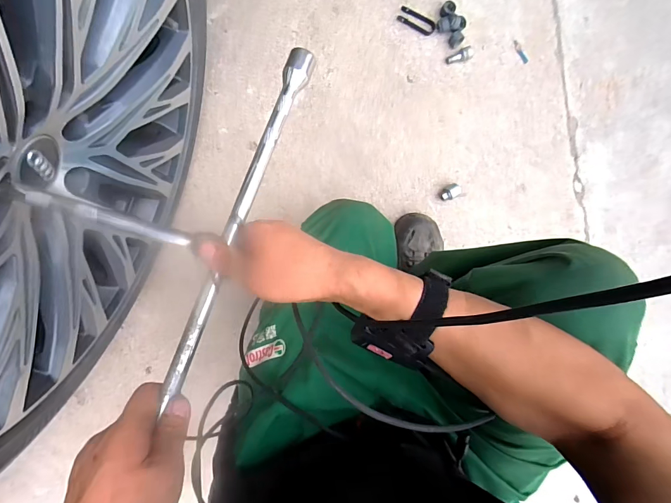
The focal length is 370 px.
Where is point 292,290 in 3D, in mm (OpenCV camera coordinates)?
(-34, 31, 293)

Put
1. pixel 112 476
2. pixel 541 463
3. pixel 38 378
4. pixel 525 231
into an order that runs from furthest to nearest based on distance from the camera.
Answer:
pixel 525 231, pixel 38 378, pixel 541 463, pixel 112 476

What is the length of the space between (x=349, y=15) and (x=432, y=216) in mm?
419

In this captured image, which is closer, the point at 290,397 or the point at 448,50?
the point at 290,397

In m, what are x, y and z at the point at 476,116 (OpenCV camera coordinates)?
(0.286, -0.275, 0.748)

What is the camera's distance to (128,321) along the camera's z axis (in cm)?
71.9

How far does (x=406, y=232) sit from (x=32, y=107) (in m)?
0.576

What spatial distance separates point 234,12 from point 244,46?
62 millimetres

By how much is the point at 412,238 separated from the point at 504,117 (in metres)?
0.324

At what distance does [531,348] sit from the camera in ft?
0.883

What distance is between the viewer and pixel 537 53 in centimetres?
74.2

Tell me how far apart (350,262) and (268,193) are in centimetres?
46.4

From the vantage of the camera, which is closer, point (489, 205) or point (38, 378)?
point (38, 378)

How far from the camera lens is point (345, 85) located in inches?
27.82

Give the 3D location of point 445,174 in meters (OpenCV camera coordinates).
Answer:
(0.225, -0.157, 0.753)

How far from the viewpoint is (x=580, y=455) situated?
27.3cm

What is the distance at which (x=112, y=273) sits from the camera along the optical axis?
1.734 feet

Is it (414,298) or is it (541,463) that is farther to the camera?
(541,463)

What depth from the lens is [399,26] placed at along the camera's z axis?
0.704 metres

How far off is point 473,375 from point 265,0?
28.22 inches

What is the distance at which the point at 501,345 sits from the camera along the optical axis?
0.273 metres

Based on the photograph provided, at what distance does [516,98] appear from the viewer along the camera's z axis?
754 millimetres

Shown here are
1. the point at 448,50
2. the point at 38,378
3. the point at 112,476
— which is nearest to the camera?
the point at 112,476
